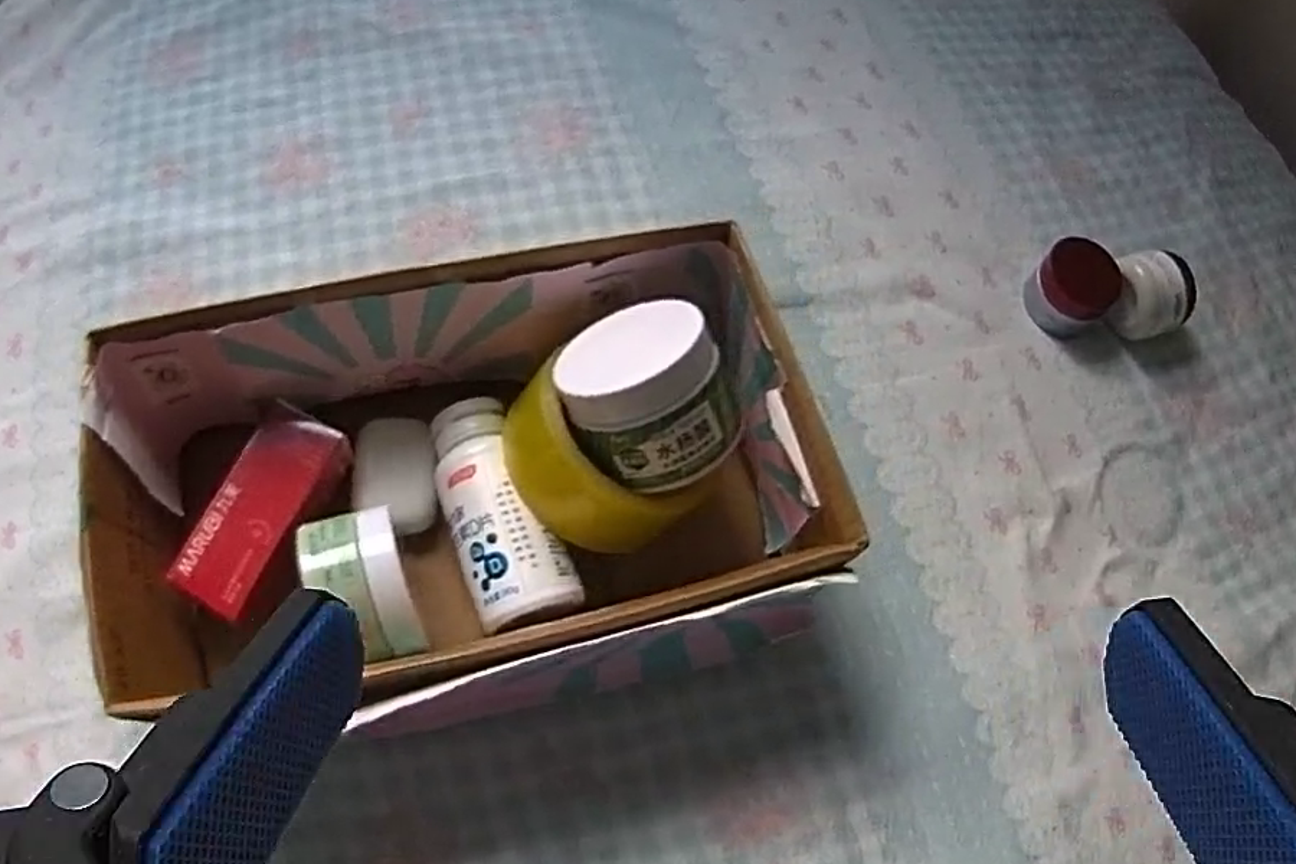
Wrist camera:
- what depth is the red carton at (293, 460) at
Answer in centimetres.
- Approx. 39.3 cm
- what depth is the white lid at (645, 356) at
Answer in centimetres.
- Approx. 38.0 cm
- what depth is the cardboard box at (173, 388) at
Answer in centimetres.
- Approx. 38.5 cm
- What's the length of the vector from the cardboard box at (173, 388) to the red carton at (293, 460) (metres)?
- Approx. 0.078 m
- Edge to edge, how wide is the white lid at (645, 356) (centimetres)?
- Approx. 7.0 cm
